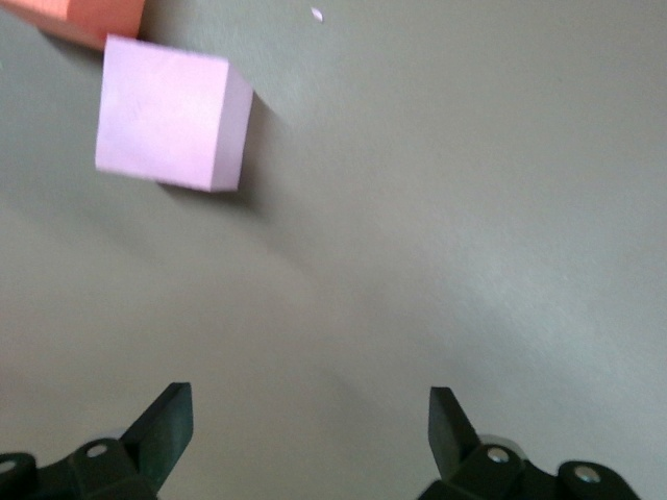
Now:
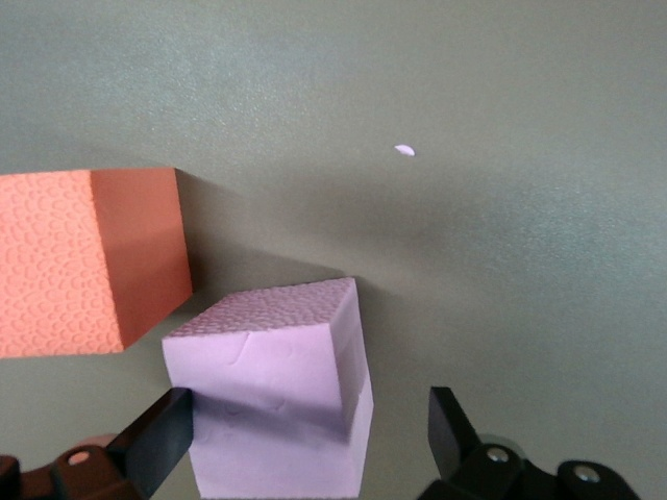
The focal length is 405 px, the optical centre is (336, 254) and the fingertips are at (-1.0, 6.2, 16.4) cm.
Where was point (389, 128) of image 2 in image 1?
out of view
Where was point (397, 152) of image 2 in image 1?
[311, 12]
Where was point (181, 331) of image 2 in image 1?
[125, 40]
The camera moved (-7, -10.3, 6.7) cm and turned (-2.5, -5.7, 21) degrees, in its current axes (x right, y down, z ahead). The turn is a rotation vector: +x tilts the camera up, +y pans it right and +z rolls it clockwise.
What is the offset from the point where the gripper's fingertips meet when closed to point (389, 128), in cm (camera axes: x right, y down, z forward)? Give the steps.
Same point in image 1: out of view, so can't triangulate
Estimated depth ~ 17.2 cm
Right of the camera = (x - centre x) * depth / focal length = (389 - 336) * 17.2 / 405 = 2.3 cm
Down from the camera = (y - centre y) * depth / focal length = (128 - 254) * 17.2 / 405 = -5.4 cm
From the fingertips = (right, down, depth) - fingertips = (2.3, -5.4, 17.2) - (-1.0, 6.2, 16.4) = (3.3, -11.6, 0.8) cm
Between the fingers? no
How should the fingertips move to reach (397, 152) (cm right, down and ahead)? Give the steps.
Same point in image 1: (311, 12)
Lens distortion: small
Without the rotation = (311, 12) rotated by (2.5, 5.7, -21) degrees = (261, 9)
Shift in y = 9 - 152 = -143 px
Pixels from centre = 9 - 254 = -245 px
Depth = (focal length * move down - pixels from centre * move ahead) / shift = (405 * (-10.3) - (-245) * 6.7) / (-143) = (-4171.5 - (-1641.5)) / (-143) = -2530 / (-143) = 17.7 cm
Right of the camera = (x - centre x) * depth / focal length = (397 - 336) * 17.7 / 405 = 2.7 cm
Down from the camera = (y - centre y) * depth / focal length = (152 - 254) * 17.7 / 405 = -4.5 cm
From the fingertips = (right, down, depth) - fingertips = (2.7, -4.5, 17.7) - (-1.0, 6.2, 16.4) = (3.7, -10.7, 1.3) cm
Between the fingers? no
